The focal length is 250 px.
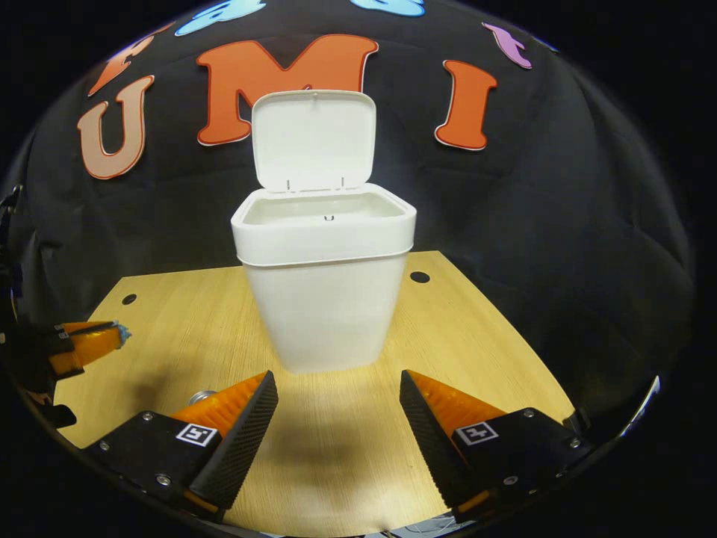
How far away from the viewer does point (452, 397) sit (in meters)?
0.103

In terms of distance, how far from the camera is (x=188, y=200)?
0.426 metres

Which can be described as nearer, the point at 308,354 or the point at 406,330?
the point at 308,354

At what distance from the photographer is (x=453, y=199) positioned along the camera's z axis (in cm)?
58.4

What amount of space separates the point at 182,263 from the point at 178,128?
1.405 ft

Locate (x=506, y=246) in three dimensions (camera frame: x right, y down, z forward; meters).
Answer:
(0.465, -0.083, 0.644)

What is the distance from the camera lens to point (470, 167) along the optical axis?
1.690 ft

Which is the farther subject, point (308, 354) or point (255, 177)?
point (255, 177)

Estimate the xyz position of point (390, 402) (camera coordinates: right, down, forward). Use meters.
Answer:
(0.056, 0.232, 0.316)

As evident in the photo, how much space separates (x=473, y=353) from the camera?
1.328 ft

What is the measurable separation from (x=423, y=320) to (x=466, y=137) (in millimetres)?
497

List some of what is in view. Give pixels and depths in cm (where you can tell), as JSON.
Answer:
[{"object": "white bin", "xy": [324, 307], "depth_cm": 27.5}, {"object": "scrap", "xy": [117, 329]}]

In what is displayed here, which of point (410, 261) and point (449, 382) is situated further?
point (410, 261)

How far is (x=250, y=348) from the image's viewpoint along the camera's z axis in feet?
1.280

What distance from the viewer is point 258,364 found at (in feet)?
1.188

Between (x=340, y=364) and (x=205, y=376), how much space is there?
24.4cm

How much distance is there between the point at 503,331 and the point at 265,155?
0.613 m

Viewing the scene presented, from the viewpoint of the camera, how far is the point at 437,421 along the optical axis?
0.084m
